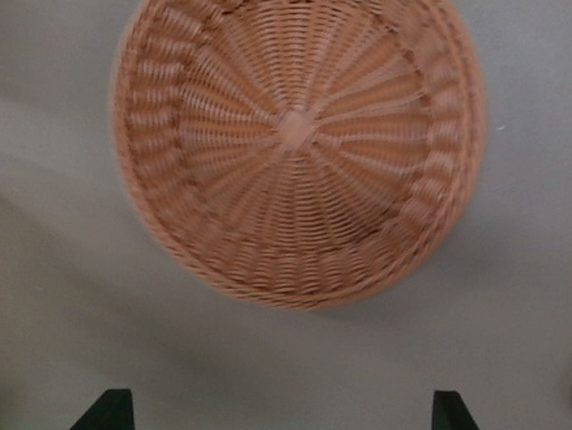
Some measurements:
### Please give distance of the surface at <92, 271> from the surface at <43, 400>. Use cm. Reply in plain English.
The surface at <43, 400> lies at a distance from the surface at <92, 271> of about 17.8 cm.

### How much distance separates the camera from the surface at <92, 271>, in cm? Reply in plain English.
From where the picture was taken, the surface at <92, 271> is about 53.1 cm away.

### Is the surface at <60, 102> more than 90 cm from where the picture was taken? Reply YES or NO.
NO

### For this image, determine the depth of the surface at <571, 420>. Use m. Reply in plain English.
The estimated depth of the surface at <571, 420> from the camera is 0.441 m.

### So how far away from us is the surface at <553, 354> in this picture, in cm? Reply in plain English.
The surface at <553, 354> is at a depth of 43.4 cm.

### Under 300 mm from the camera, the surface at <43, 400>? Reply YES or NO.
NO

